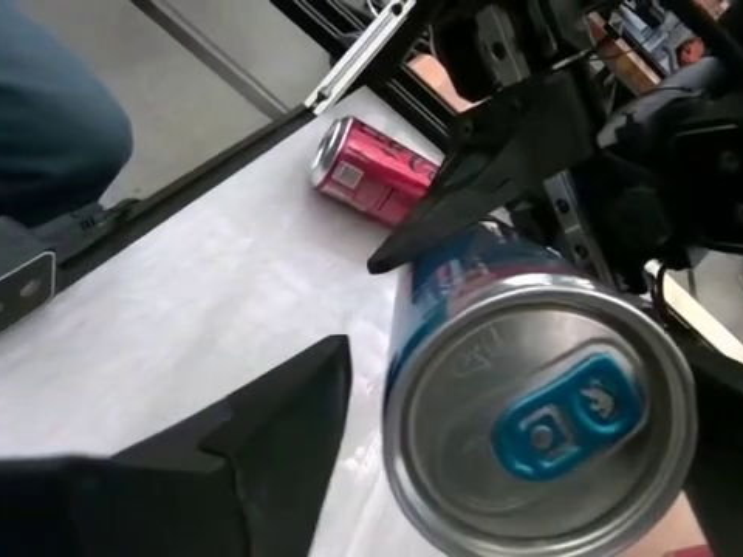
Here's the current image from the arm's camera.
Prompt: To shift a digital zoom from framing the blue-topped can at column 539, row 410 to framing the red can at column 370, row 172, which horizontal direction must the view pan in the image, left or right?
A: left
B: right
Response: A

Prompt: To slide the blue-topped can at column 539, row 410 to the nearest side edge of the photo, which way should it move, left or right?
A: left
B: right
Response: B

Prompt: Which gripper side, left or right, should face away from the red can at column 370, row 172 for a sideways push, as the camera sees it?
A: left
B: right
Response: B

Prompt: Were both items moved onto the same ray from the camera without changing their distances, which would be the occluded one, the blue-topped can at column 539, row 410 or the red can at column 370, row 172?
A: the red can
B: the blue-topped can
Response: A

